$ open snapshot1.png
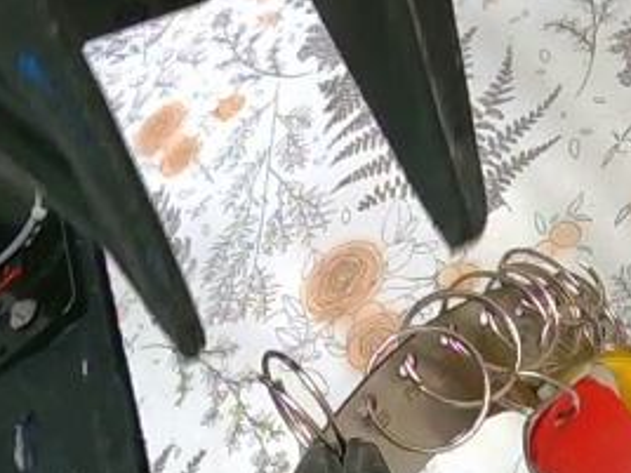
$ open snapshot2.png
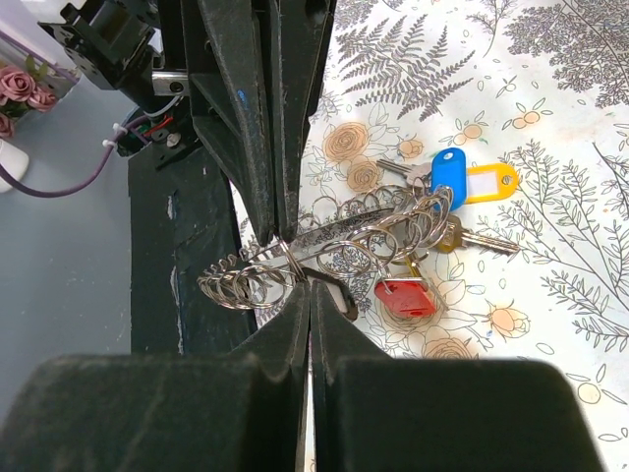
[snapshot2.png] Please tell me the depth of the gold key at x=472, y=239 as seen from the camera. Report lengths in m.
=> Approximately 0.236 m.
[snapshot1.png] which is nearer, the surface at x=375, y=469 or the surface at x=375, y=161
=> The surface at x=375, y=469 is closer to the camera.
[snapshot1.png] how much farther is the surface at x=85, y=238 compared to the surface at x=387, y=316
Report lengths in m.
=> My estimate is 0.177 m.
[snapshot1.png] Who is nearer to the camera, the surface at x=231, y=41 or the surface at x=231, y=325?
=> Closer: the surface at x=231, y=325
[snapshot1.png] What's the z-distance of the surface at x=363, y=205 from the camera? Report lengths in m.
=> It's 0.412 m away.
